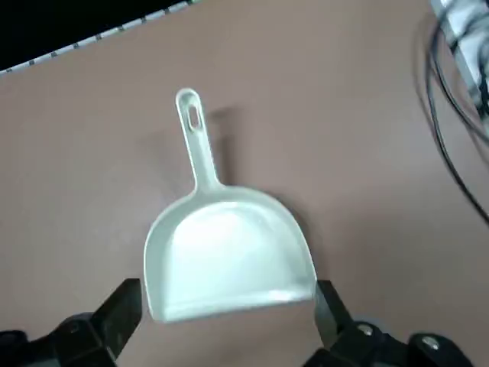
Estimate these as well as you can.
Question: tool tip to the thin handle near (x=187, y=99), in tool frame
A. right: 7 centimeters, up: 13 centimeters, forward: 22 centimeters
B. right: 7 centimeters, down: 13 centimeters, forward: 22 centimeters
C. left: 7 centimeters, down: 13 centimeters, forward: 22 centimeters
D. left: 7 centimeters, up: 13 centimeters, forward: 22 centimeters
Answer: D

